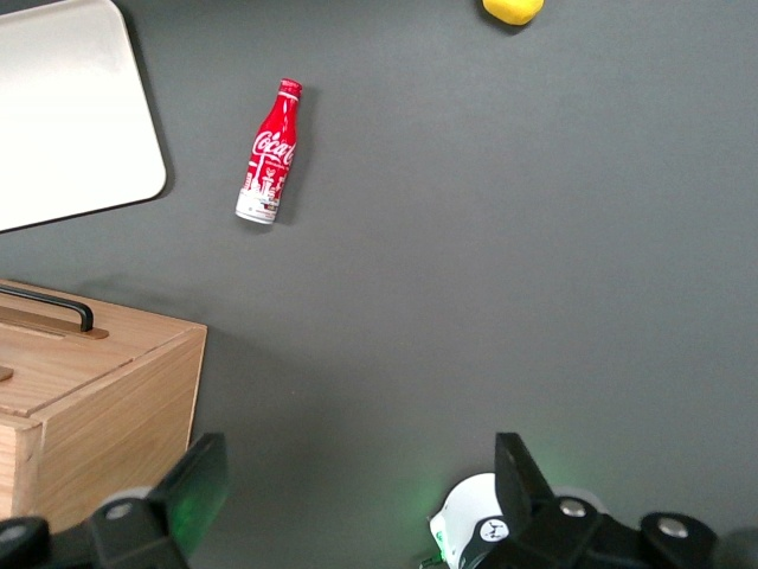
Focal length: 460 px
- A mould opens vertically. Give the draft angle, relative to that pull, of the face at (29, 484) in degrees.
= 7
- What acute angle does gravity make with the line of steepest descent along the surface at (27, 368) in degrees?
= 2
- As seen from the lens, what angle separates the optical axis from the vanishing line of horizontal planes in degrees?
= 81
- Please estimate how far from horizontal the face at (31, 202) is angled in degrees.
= 0
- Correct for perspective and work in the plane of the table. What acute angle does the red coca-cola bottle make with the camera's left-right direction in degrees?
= 71
